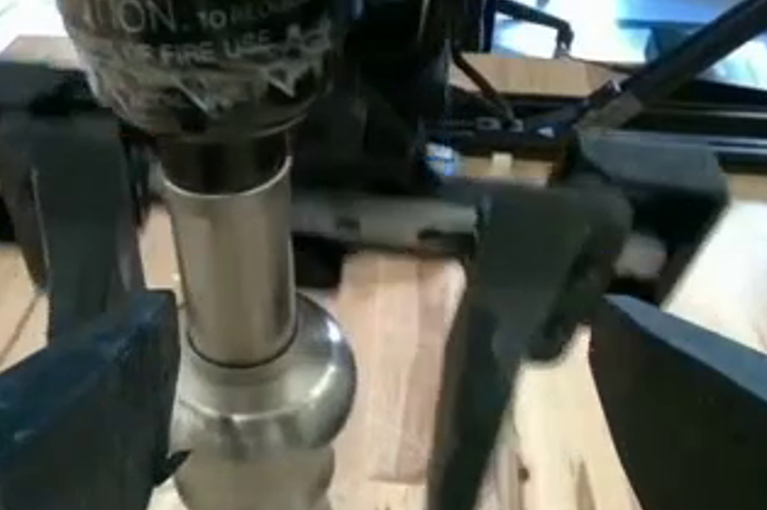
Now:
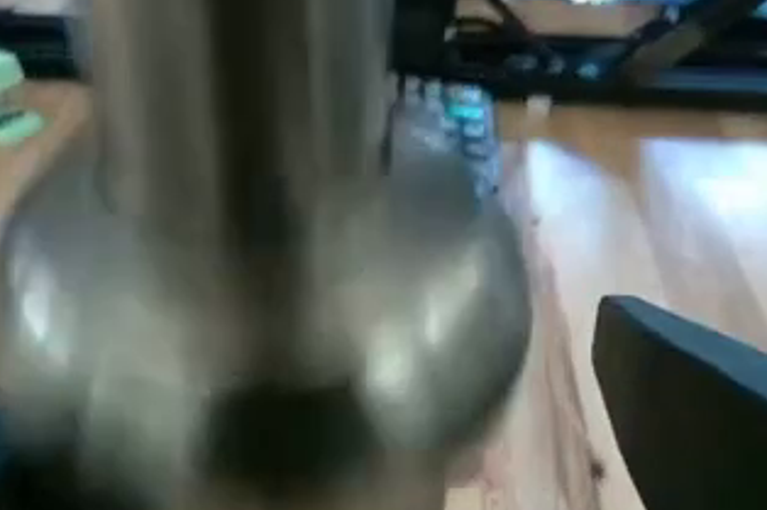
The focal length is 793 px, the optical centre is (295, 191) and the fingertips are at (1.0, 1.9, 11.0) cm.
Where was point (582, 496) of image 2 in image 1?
[510, 493]
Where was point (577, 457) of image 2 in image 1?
[509, 463]
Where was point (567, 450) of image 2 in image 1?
[502, 457]
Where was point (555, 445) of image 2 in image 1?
[492, 452]
